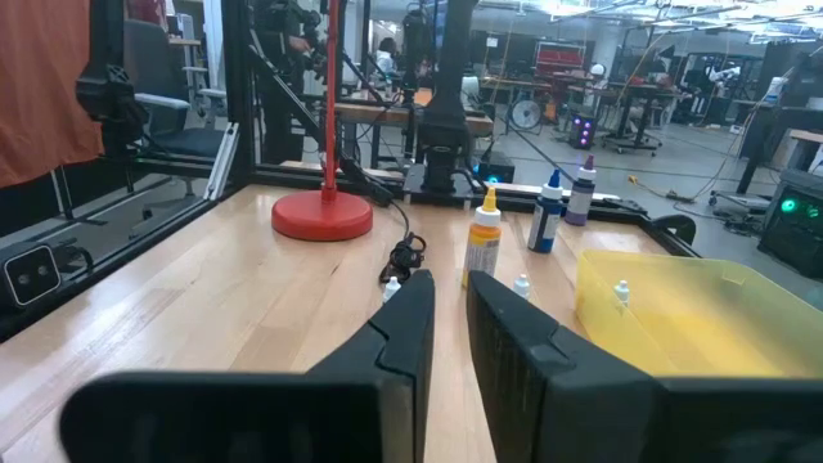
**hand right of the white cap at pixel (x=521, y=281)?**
no

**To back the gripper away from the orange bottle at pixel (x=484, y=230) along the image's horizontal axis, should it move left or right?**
left

